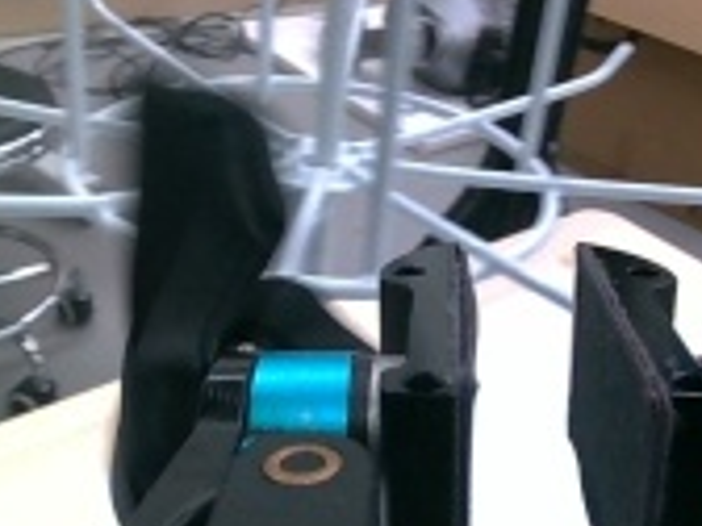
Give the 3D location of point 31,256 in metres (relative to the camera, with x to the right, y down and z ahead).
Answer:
(-0.537, -0.010, 1.590)

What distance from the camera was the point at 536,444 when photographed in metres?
0.42

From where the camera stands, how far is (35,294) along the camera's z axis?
152.2cm

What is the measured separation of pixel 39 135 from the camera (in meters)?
1.16

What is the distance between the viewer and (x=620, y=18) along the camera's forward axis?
1948 mm

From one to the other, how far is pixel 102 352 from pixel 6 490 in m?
1.09

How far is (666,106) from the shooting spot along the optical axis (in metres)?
1.95

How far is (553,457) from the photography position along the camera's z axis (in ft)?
1.36

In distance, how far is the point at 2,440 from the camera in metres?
0.42

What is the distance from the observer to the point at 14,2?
2520 millimetres

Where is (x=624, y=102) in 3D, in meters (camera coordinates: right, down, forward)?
(0.630, -0.369, 2.043)

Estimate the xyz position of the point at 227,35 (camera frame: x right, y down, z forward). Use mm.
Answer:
(-357, -672, 2742)

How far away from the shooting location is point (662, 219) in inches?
80.90
